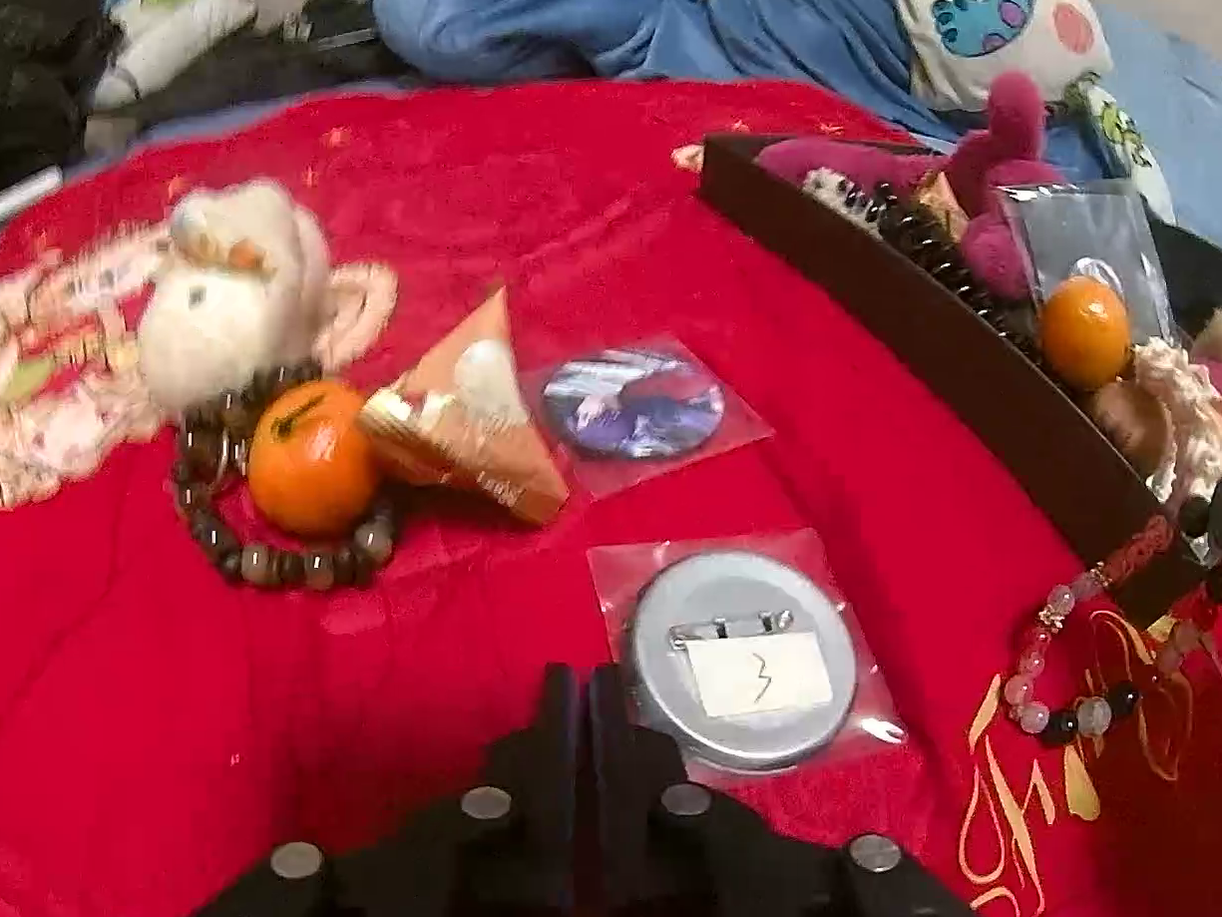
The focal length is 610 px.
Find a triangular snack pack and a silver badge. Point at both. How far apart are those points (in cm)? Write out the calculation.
Triangular snack pack: pixel (476, 423), depth ≈ 13.4 cm
Silver badge: pixel (739, 675), depth ≈ 11.0 cm
Gap in the image plane ≈ 7.3 cm
Depth gap = 13.4 - 11.0 = 2.4 cm
Total distance = √(gap in the image plane² + depth gap²) = √(7.3² + 2.4²) = 7.7 cm
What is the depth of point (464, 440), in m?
0.132
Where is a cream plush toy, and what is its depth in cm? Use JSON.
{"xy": [224, 306], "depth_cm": 14.6}
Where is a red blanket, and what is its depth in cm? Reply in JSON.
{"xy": [74, 733], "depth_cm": 10.4}
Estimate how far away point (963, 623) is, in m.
0.139
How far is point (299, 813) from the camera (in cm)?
10.3
